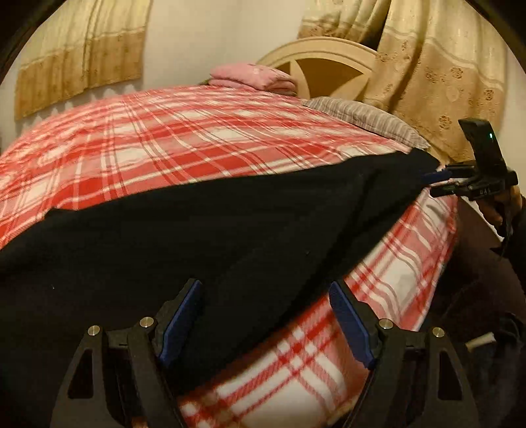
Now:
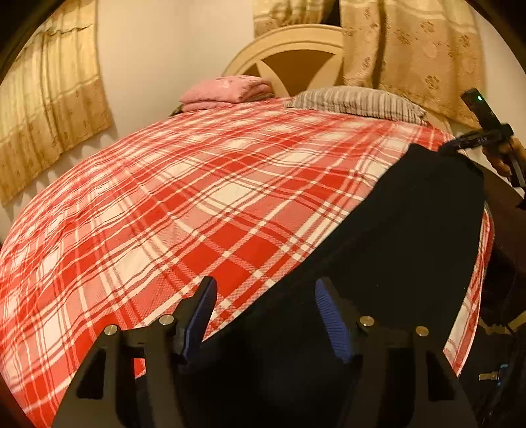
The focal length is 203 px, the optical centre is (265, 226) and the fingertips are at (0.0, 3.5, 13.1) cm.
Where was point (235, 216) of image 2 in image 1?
[226, 145]
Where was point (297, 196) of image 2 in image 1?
[278, 147]
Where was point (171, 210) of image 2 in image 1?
[176, 134]
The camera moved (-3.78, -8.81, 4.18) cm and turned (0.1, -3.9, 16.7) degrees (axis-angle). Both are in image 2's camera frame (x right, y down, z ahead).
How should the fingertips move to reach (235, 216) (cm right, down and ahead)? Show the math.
In image 1: (226, 145)
Lens distortion: too large to triangulate
Depth ≈ 24.2 cm
Right of the camera = (x − centre x) × depth ÷ focal length = (235 − 265) × 24.2 ÷ 203 = -3.6 cm
Down from the camera = (y − centre y) × depth ÷ focal length = (216 − 226) × 24.2 ÷ 203 = -1.2 cm
Offset = (right, down, depth) − fingertips = (-3.6, -1.2, 24.2) − (0.0, 3.5, 13.1) = (-3.6, -4.7, 11.1) cm
Would the fingertips close on that exact spot? no
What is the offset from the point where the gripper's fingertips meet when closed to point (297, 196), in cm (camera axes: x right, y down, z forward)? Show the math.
In image 1: (278, 147)
Lens distortion: too large to triangulate
Depth ≈ 25.9 cm
Right of the camera = (x − centre x) × depth ÷ focal length = (297 − 265) × 25.9 ÷ 203 = 4.1 cm
Down from the camera = (y − centre y) × depth ÷ focal length = (196 − 226) × 25.9 ÷ 203 = -3.8 cm
Offset = (right, down, depth) − fingertips = (4.1, -3.8, 25.9) − (0.0, 3.5, 13.1) = (4.1, -7.3, 12.8) cm
Would the fingertips close on that exact spot? no
